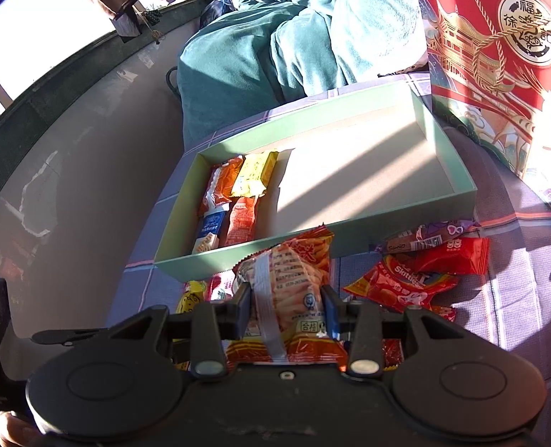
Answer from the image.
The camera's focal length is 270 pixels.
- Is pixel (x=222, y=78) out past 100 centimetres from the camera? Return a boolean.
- false
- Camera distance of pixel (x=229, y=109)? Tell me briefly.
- Looking through the camera, pixel (x=229, y=109) is about 60.9 centimetres away.
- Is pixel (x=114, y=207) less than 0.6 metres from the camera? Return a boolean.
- false
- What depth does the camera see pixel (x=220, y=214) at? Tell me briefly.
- Along the camera's viewing axis, pixel (x=220, y=214) is 37.9 centimetres out.
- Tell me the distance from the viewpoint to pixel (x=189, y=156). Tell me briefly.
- From the lens, pixel (x=189, y=156) is about 63.3 centimetres away.
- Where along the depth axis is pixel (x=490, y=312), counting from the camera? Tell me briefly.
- The camera sees pixel (x=490, y=312) at a depth of 16.1 centimetres.
